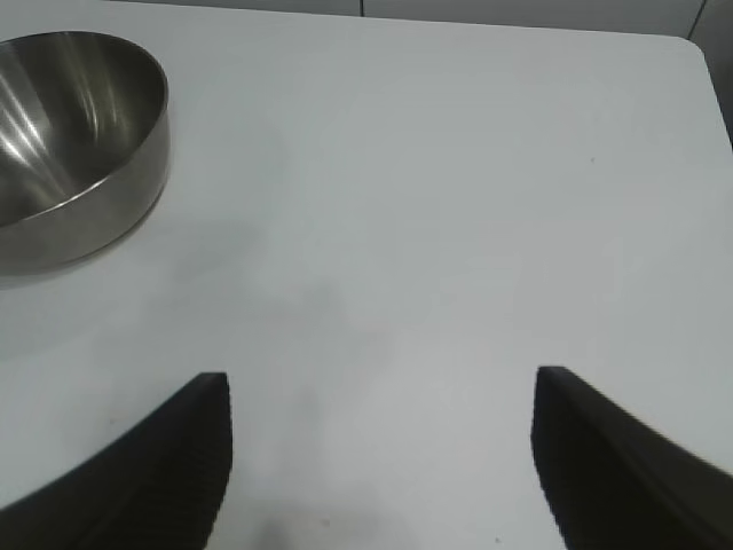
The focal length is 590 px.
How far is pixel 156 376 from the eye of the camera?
0.355 m

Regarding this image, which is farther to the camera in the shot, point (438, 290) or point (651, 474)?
point (438, 290)

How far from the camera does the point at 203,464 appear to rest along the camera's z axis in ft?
0.341

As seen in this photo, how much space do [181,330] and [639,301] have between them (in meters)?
0.301

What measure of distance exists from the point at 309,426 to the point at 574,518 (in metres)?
0.247

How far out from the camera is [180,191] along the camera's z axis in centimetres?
46.3

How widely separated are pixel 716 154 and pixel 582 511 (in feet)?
1.615

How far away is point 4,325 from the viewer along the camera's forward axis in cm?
37.8

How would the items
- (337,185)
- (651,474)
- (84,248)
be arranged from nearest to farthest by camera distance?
(651,474)
(84,248)
(337,185)

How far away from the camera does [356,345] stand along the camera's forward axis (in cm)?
37.0

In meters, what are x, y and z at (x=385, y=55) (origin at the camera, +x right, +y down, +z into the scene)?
(0.015, -0.211, 0.602)

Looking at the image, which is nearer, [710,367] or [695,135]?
[710,367]

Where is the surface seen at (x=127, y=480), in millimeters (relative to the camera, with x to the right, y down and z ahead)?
(-33, 29, 80)

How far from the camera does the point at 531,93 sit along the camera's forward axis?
0.557 meters

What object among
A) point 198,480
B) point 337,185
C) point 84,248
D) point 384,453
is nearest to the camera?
point 198,480

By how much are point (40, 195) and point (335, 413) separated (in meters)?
0.302

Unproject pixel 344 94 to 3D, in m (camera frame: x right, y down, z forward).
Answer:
(-0.025, -0.159, 0.556)

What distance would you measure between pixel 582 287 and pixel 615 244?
52 millimetres

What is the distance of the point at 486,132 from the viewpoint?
0.518 meters

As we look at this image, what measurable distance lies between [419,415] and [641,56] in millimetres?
467

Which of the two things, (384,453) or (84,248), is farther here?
(84,248)

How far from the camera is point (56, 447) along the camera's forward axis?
325 mm

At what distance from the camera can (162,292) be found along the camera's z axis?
1.302ft
